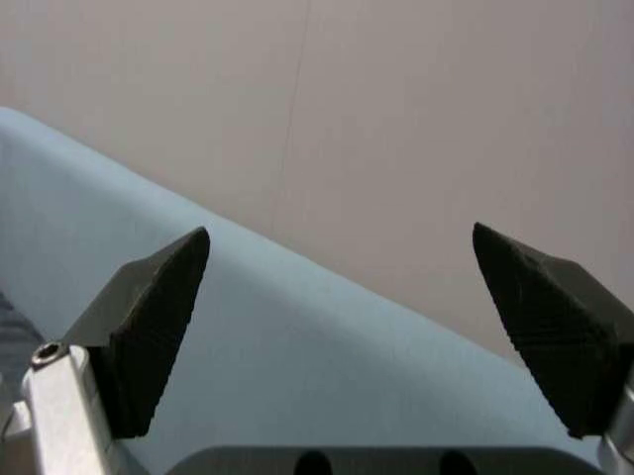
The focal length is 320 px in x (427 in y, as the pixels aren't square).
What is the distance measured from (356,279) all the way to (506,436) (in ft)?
0.966

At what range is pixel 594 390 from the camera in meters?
0.073

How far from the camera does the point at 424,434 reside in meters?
0.368

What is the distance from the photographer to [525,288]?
0.095 meters

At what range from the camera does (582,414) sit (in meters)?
0.077

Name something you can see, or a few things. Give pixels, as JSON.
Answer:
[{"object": "plain beige wall", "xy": [397, 120]}]

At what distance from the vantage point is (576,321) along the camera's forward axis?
78 mm

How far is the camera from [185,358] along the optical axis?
57.7cm

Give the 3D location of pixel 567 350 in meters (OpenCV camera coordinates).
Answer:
(0.064, 0.021, 0.080)

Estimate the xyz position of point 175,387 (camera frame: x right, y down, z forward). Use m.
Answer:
(-0.256, 0.205, 0.588)

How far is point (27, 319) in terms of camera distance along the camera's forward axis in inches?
33.12

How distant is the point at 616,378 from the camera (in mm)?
71

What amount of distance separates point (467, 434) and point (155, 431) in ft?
1.826
